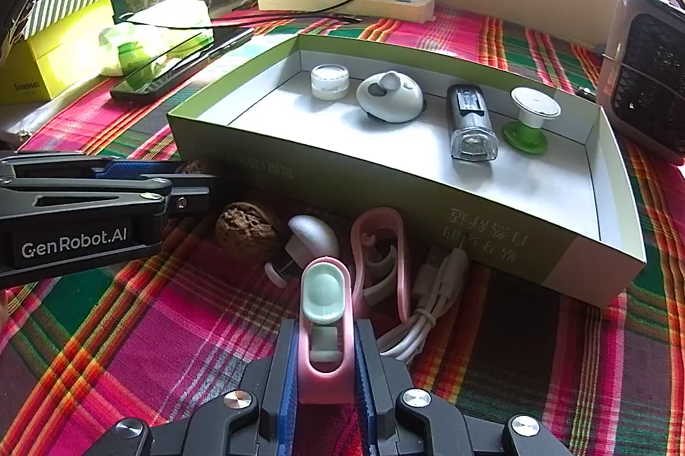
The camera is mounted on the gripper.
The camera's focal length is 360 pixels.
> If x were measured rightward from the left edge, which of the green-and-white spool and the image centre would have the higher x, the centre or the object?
the object
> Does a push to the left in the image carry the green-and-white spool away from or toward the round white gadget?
toward
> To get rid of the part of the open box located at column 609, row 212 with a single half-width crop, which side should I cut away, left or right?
right
